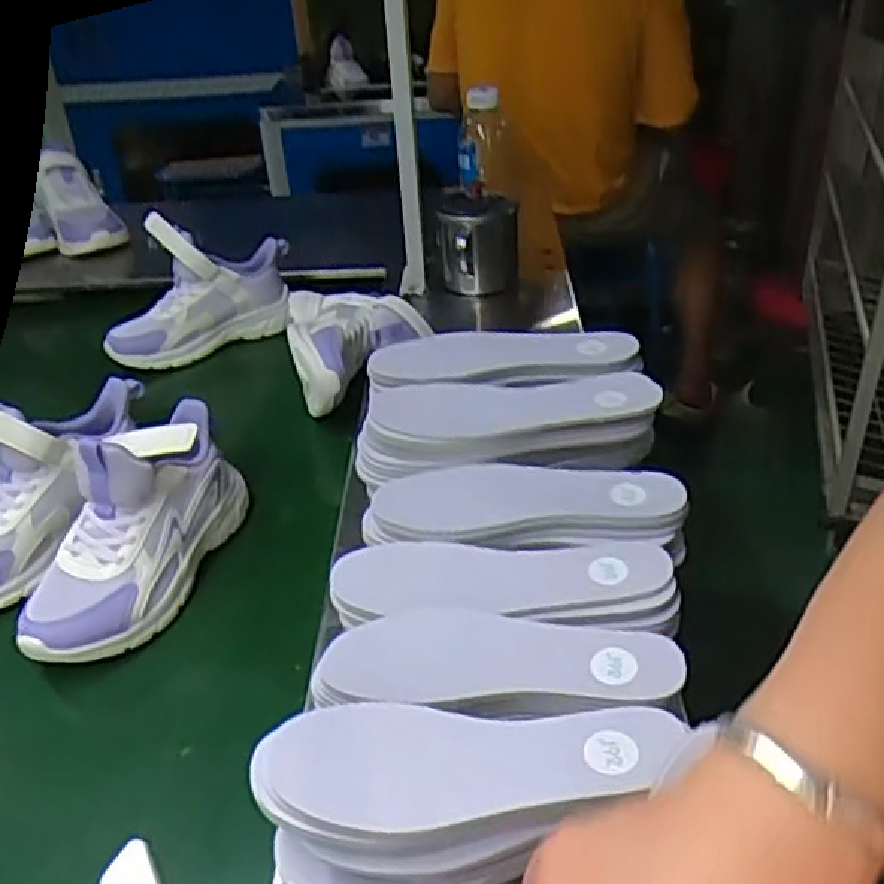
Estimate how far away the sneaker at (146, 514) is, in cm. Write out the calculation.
Edge pixels: (182, 400), (104, 659)
Physical size across the view ≈ 20.7 cm
Apparent size = √((182 − 104)² + (659 − 400)²) = 270 px
Focal length ≈ 870 px
Depth = focal length × physical size / apparent size = 870 × 20.7 / 270 = 66.7 cm
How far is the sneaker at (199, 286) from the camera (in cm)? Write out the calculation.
Edge pixels: (108, 330), (284, 329)
Physical size across the view ≈ 21.3 cm
Apparent size = √((284 − 108)² + (330 − 329)²) = 176 px
Depth = focal length × physical size / apparent size = 870 × 21.3 / 176 = 105.3 cm
